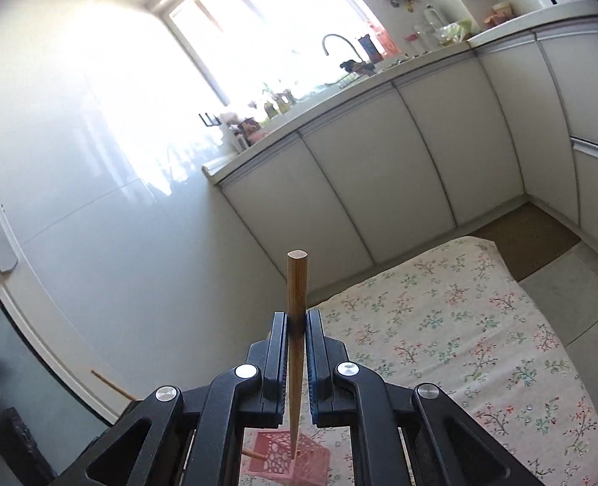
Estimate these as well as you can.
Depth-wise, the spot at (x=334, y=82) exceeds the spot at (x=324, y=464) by 86 centimetres.
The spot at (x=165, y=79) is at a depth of 100 centimetres.
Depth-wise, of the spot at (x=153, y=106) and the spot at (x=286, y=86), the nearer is the spot at (x=153, y=106).
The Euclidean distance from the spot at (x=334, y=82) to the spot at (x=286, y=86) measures 36 centimetres.
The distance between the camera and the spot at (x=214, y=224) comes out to 93 centimetres.
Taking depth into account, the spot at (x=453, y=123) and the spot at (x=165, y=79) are 132 centimetres apart.
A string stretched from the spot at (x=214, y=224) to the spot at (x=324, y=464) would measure 84 centimetres.
